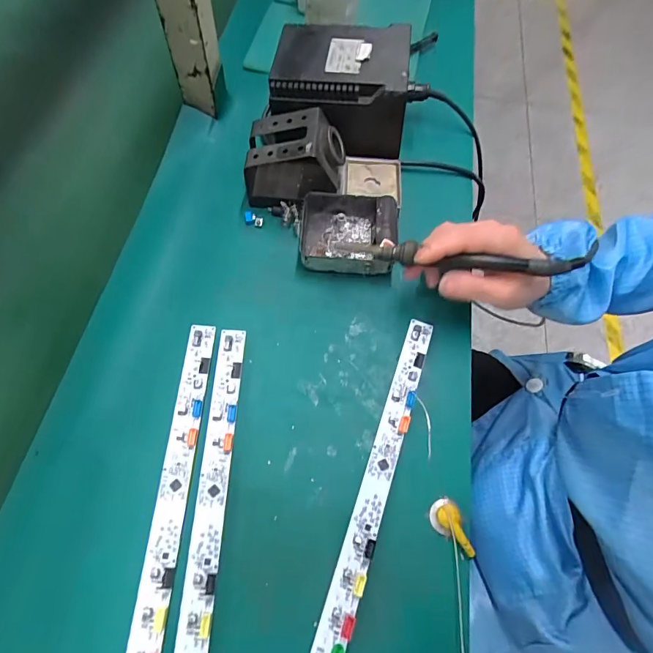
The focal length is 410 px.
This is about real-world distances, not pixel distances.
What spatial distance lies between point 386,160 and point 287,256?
0.523 ft

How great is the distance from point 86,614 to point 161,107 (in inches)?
19.30

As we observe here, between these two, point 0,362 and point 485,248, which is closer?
point 485,248

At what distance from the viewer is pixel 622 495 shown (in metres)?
0.311

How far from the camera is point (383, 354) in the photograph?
1.227ft

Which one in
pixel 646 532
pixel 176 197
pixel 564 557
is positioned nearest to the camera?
pixel 646 532

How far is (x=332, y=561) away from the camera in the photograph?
12.12 inches

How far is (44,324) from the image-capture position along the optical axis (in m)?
0.421

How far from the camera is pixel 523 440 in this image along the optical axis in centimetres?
46.7

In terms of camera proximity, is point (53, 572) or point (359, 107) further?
point (359, 107)

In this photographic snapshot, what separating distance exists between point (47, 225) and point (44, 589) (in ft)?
1.112

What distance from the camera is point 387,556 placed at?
33.4cm

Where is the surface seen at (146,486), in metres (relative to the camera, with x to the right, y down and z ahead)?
(-0.171, 0.152, 0.393)

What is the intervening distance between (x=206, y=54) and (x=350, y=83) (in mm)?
154

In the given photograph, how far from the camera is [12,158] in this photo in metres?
0.440

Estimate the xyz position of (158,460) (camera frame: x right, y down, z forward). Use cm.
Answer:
(-16.3, 13.0, 40.1)

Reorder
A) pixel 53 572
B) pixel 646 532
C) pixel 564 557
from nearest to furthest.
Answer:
1. pixel 646 532
2. pixel 53 572
3. pixel 564 557

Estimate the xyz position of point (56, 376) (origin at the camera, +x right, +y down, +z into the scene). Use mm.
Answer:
(-267, 50, 409)

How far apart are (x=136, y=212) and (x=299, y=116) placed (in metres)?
0.214

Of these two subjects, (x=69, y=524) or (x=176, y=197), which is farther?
(x=176, y=197)

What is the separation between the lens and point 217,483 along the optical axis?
0.312 meters

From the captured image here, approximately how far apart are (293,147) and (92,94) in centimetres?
23.2

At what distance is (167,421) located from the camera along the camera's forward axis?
0.410 meters
